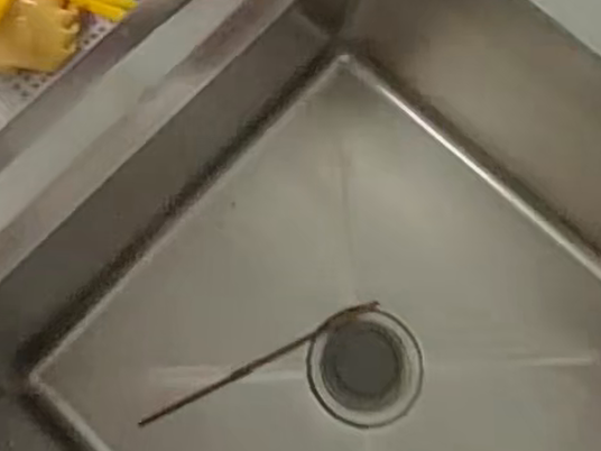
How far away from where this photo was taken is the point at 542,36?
65.5 cm

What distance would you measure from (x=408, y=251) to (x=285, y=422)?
21.9 cm

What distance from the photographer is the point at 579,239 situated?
85.6cm

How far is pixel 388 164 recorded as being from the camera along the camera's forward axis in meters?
0.857

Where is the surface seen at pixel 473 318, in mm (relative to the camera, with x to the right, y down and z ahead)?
(181, 96, 862)

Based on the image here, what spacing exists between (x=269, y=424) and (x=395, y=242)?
9.02 inches

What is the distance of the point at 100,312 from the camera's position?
0.790 meters

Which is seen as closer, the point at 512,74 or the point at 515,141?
the point at 512,74

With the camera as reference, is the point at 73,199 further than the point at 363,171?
No

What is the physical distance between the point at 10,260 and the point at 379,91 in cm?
46.7

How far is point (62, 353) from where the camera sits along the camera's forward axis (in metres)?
0.775

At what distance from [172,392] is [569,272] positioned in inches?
17.00

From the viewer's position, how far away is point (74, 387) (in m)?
0.773

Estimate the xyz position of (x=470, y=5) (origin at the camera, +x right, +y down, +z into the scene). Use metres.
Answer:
(0.146, -0.190, 0.669)

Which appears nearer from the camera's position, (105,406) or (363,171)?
(105,406)

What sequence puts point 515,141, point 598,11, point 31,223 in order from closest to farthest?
1. point 31,223
2. point 598,11
3. point 515,141

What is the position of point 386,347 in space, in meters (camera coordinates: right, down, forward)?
(0.086, 0.122, 0.824)

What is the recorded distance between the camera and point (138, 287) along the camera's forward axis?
0.804 metres

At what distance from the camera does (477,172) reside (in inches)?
33.96

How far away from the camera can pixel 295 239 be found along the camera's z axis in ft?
2.743

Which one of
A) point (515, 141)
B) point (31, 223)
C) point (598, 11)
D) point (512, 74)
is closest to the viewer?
point (31, 223)

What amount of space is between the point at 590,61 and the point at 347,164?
284 millimetres

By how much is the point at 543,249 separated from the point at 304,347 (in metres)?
0.275
